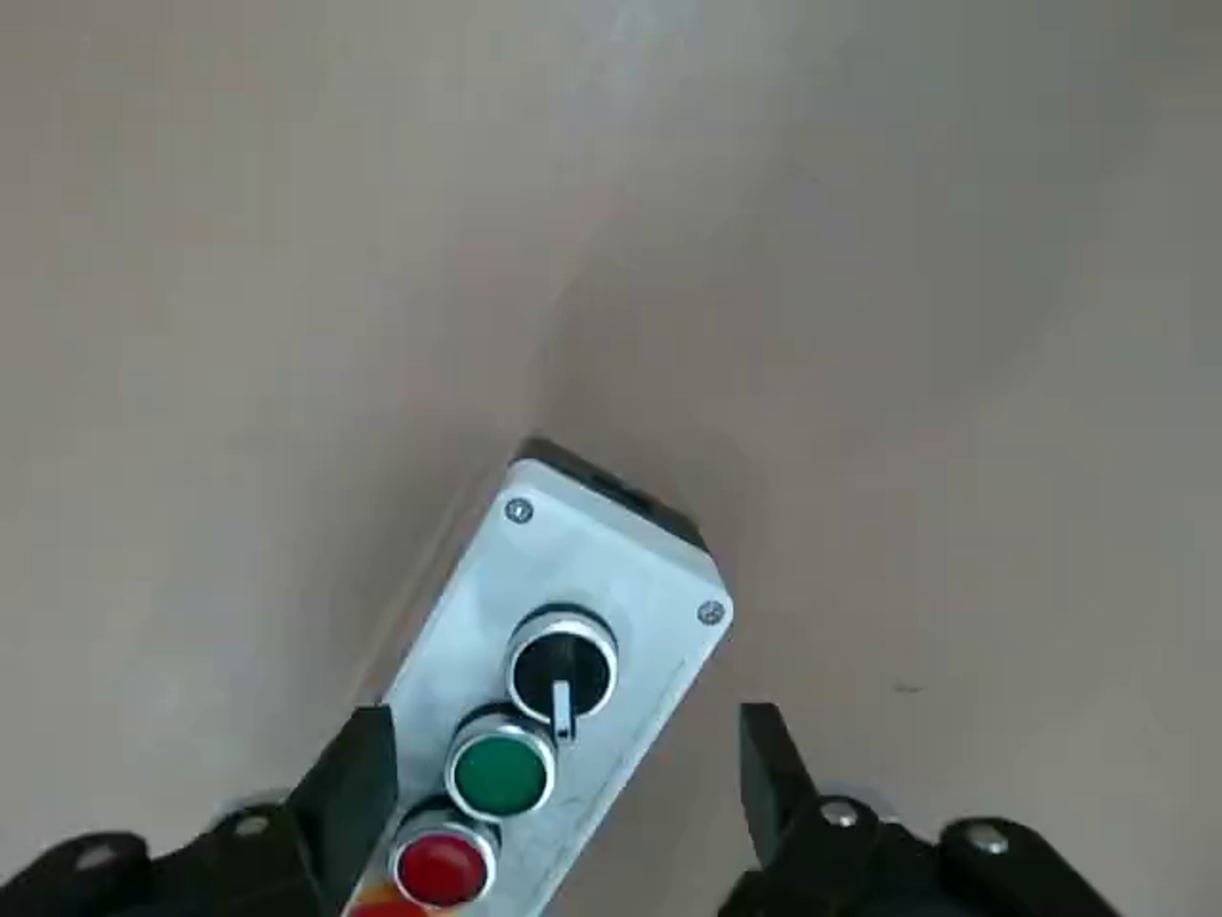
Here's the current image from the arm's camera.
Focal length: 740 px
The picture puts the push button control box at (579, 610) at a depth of 192 millimeters.
